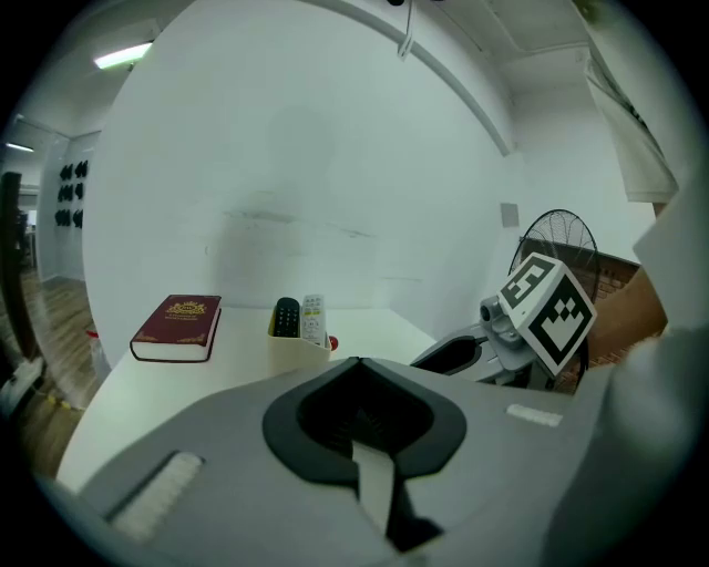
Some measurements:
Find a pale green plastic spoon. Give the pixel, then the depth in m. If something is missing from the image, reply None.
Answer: None
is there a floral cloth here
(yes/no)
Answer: No
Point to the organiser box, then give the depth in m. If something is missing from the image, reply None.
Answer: (298, 346), 0.23 metres
